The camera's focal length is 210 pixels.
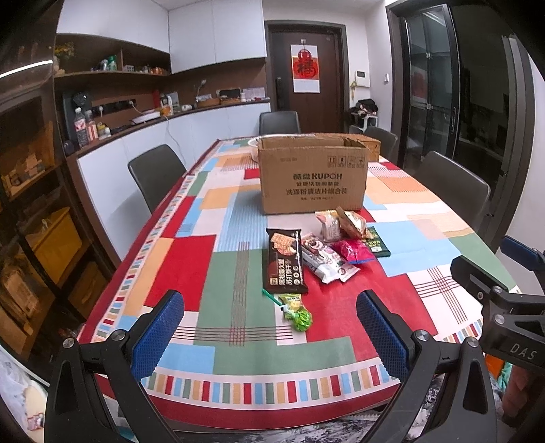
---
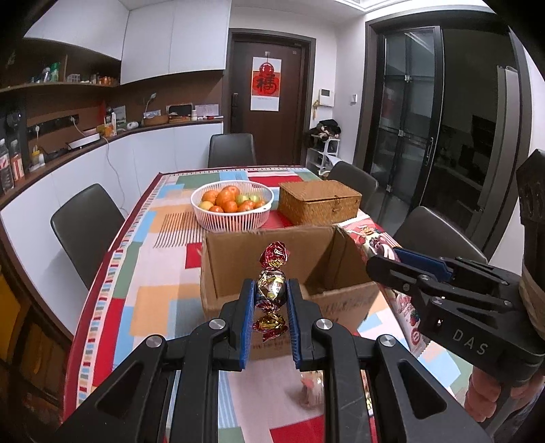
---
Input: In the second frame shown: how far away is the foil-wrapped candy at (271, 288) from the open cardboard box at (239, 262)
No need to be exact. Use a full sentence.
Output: The straight-line distance between the open cardboard box at (239, 262) and the foil-wrapped candy at (271, 288) is 24 centimeters.
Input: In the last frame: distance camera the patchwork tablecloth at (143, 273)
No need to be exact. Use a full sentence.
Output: The estimated depth of the patchwork tablecloth at (143, 273) from the camera is 42 centimeters.
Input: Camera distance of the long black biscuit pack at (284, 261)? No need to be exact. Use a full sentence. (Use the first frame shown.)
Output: In camera coordinates, the long black biscuit pack at (284, 261) has a depth of 32 centimeters.
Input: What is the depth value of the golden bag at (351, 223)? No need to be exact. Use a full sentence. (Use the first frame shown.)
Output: From where the picture was taken, the golden bag at (351, 223) is about 33 centimeters away.
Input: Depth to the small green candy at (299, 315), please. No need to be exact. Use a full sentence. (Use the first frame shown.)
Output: The depth of the small green candy at (299, 315) is 25 centimeters.
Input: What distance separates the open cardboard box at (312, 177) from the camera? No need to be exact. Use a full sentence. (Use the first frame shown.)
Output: The z-distance from the camera to the open cardboard box at (312, 177) is 41 centimeters.
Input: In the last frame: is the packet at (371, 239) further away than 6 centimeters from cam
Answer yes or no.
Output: Yes
